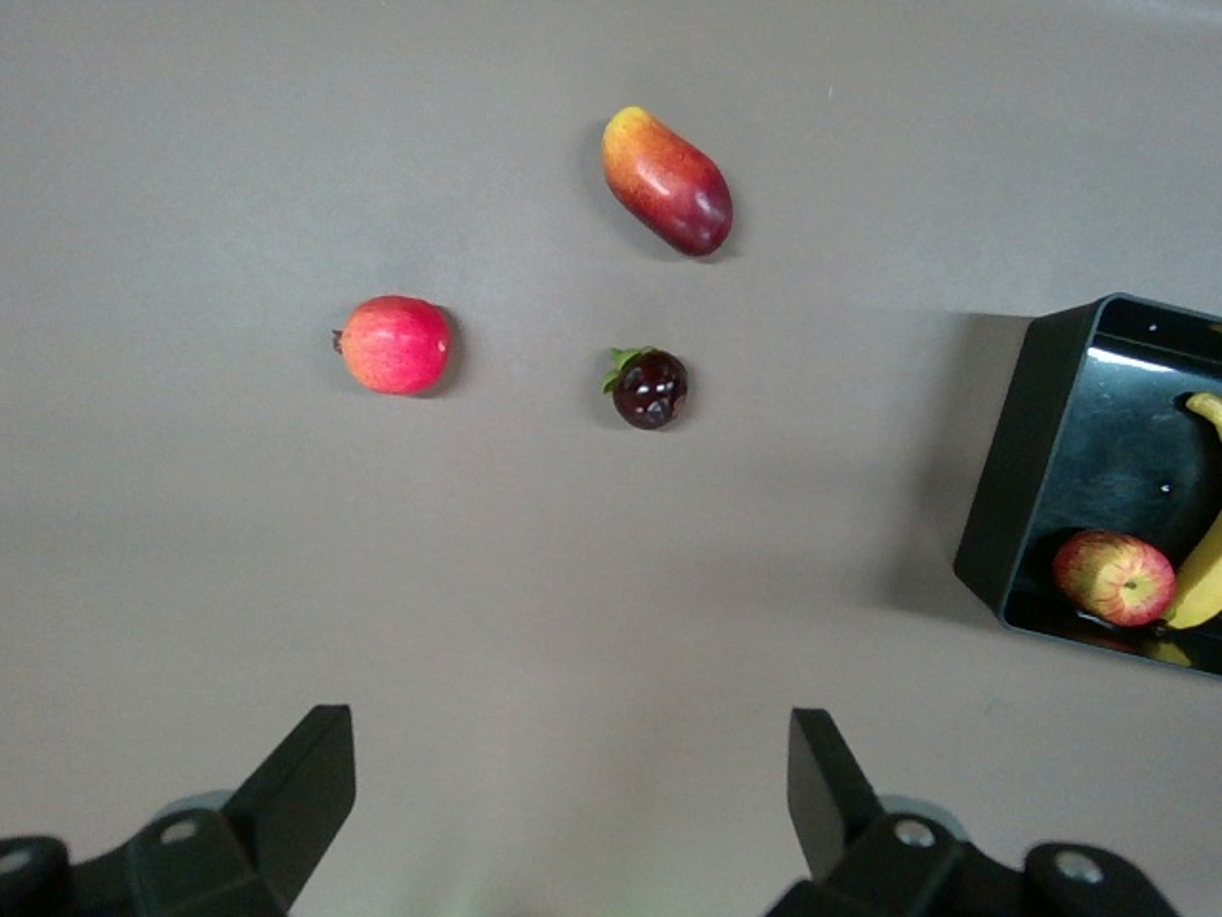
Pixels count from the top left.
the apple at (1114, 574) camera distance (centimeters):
55.0
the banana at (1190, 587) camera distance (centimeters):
56.1
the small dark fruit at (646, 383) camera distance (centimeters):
55.3
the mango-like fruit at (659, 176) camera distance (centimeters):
52.7
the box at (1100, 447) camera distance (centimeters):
60.3
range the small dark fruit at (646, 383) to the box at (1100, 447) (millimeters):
382
